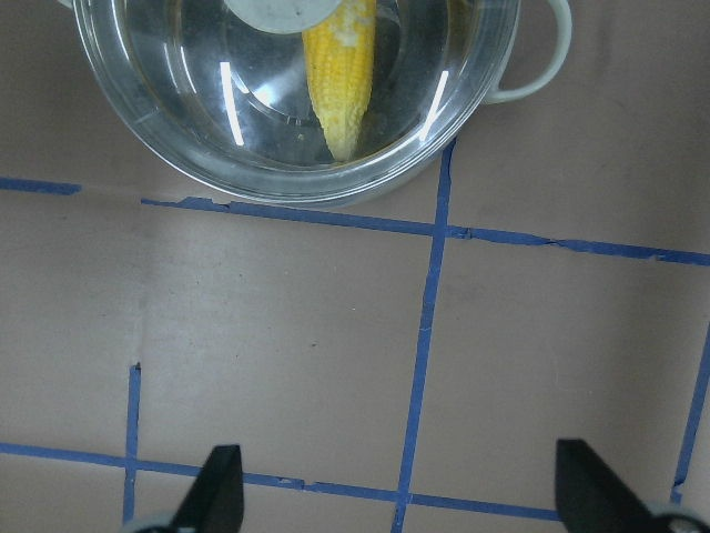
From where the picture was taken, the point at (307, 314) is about 43.3 centimetres away.
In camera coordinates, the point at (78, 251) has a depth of 43.4 centimetres.
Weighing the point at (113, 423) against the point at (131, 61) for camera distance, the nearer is the point at (131, 61).
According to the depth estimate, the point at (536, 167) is 41.0 centimetres from the camera.
